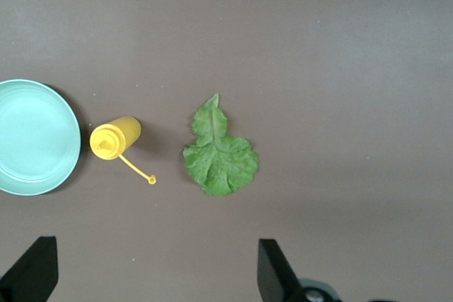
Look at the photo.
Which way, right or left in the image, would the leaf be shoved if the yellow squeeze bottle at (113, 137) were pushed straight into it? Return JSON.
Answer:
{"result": "right"}
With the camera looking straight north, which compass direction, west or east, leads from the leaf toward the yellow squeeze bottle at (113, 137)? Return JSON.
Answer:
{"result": "west"}
